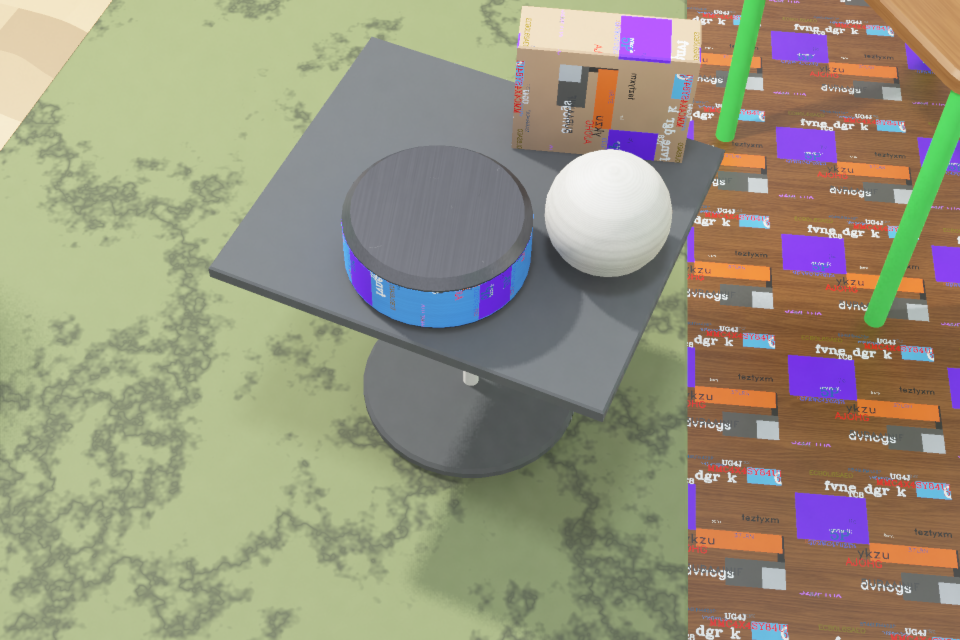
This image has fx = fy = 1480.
Depth to the can @ (437,236), please. (in cm) -> about 64.3 cm
Between the ball @ (608,213) and the point at (236,314), which is at greater depth? -> the point at (236,314)
Quick one: depth of the box @ (605,82)? (in cm) -> about 68.1 cm
What distance separates the point at (491,413) from the camera? (in cm) -> about 80.3 cm
quick check: the point at (884,59) or the point at (283,76) closer to cam? -> the point at (283,76)
